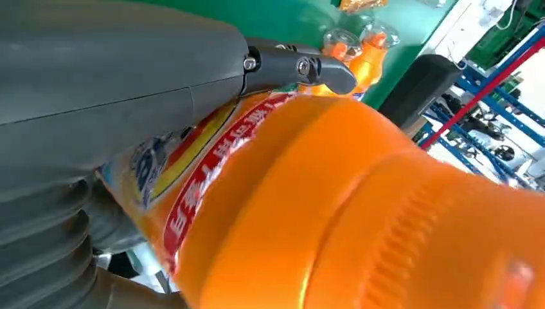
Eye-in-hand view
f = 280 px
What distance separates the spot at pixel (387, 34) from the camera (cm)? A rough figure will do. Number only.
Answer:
46
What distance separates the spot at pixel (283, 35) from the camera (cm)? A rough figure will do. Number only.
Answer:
35
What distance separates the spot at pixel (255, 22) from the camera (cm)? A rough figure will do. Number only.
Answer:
32
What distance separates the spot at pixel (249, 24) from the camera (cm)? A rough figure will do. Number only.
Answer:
31
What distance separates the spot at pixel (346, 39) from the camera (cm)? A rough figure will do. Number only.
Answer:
42
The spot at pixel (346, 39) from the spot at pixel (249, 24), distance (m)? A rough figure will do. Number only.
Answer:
0.17
